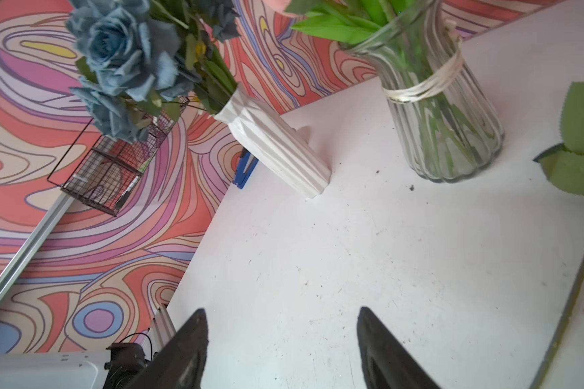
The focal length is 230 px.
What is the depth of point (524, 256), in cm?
21.8
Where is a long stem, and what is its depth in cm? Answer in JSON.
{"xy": [545, 364], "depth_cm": 18.1}
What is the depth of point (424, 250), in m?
0.28
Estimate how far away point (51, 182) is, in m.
0.58
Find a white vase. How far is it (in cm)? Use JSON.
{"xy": [264, 134], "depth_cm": 37.9}
